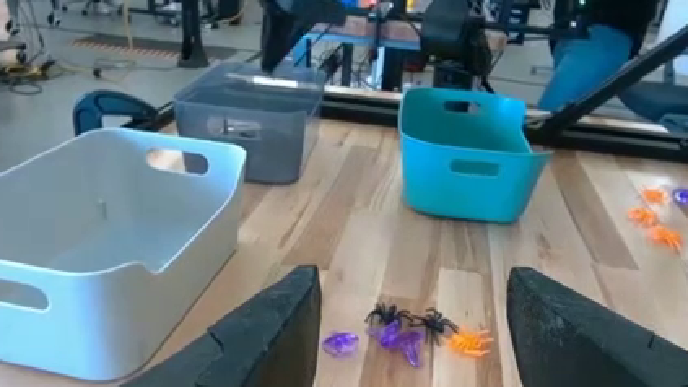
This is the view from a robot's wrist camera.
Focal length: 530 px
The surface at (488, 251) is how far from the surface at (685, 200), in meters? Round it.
Best guess: 0.30 m.
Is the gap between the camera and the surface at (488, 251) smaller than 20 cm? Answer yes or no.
no
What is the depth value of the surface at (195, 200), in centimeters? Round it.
The surface at (195, 200) sits about 45 cm away.
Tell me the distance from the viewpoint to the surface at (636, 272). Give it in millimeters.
It's 445 mm away.
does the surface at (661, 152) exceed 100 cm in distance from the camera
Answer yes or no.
no
